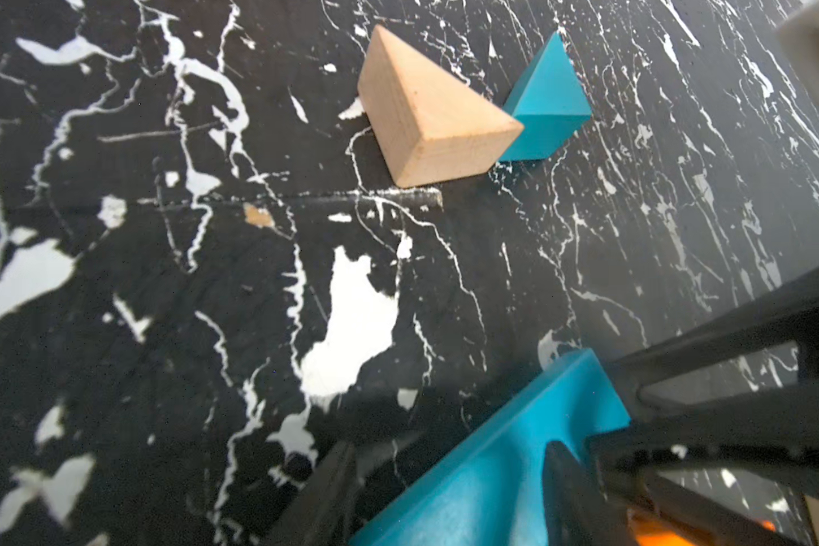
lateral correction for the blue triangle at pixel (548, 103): right
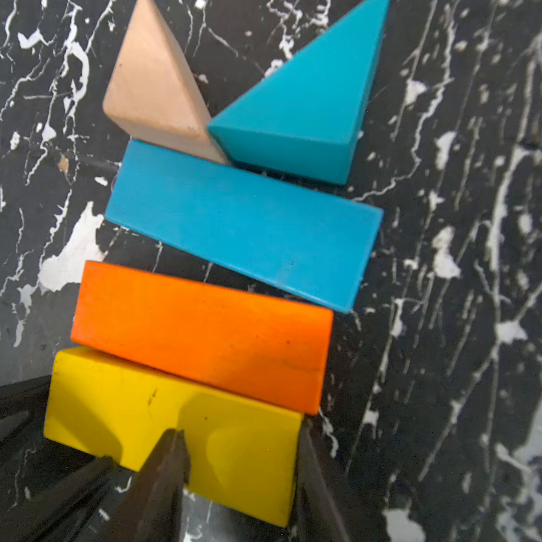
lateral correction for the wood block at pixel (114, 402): left
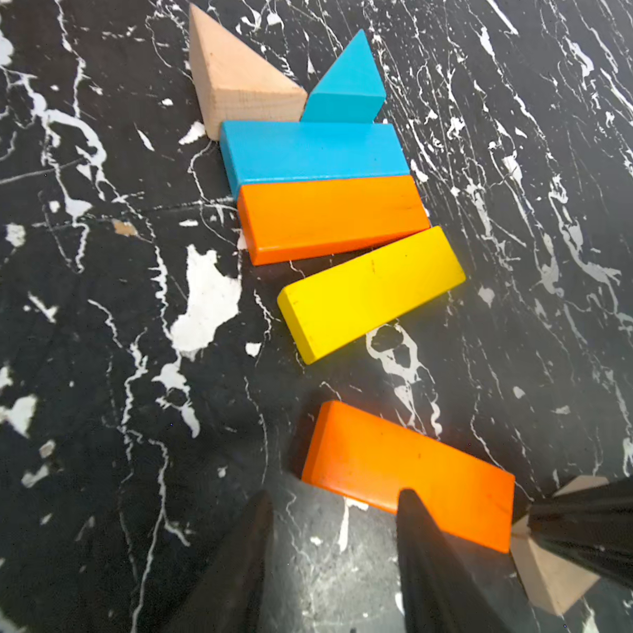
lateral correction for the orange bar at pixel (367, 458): right
